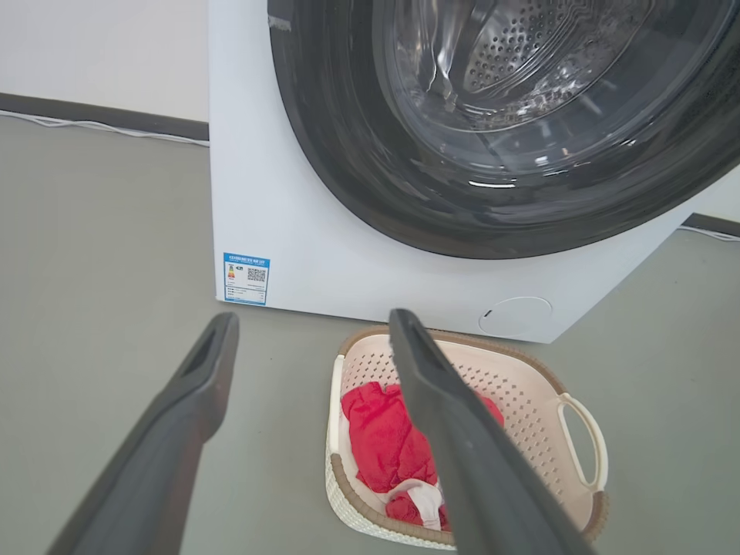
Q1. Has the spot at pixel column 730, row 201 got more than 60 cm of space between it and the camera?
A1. yes

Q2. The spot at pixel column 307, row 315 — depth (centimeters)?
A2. 64

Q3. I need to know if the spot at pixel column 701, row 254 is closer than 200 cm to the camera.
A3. yes

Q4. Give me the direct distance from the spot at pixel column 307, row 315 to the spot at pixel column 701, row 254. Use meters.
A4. 1.14

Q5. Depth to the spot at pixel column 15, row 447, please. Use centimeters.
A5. 40

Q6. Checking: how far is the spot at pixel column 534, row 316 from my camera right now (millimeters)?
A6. 663

